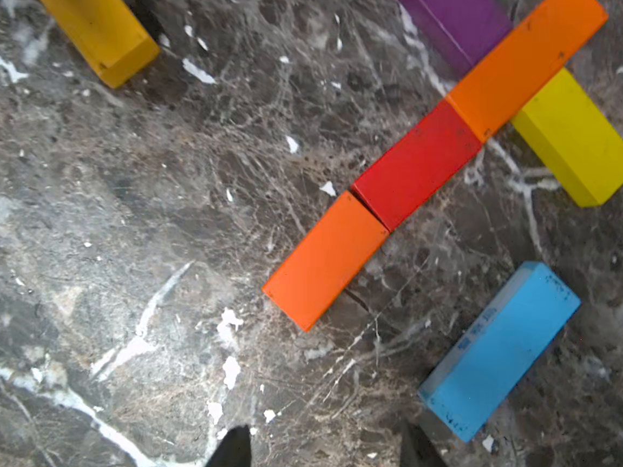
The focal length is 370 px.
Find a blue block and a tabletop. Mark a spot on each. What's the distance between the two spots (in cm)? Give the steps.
Blue block: at (502, 351), depth ≈ 17.7 cm
Tabletop: at (30, 269), depth ≈ 18.0 cm
Offset across the image ≈ 23.5 cm
Depth offset = 18.0 − 17.7 = 0.3 cm
Total distance = √(offset across the image² + depth offset²) = √(23.5² + 0.3²) = 23.5 cm
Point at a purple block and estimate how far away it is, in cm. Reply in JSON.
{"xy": [450, 4], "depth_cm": 17.8}
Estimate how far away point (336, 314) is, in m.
0.188
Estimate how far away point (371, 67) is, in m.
0.190
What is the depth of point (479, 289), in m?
0.192
